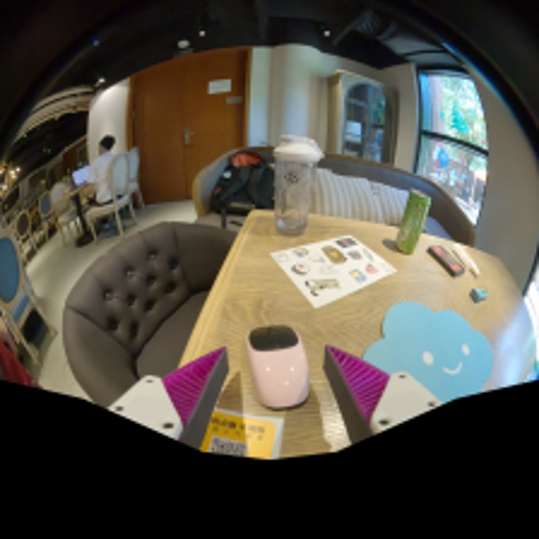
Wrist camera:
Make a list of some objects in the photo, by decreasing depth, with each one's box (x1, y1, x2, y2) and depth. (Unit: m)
black backpack: [209, 156, 274, 229], 1.158 m
striped sofa: [192, 147, 474, 245], 1.153 m
brown leather armchair: [63, 221, 236, 407], 0.481 m
white sticker sheet: [272, 236, 397, 308], 0.370 m
green can: [397, 190, 431, 255], 0.358 m
clear plastic tumbler: [274, 135, 322, 236], 0.356 m
pink computer mouse: [245, 325, 310, 409], 0.204 m
yellow QR code card: [200, 409, 284, 460], 0.156 m

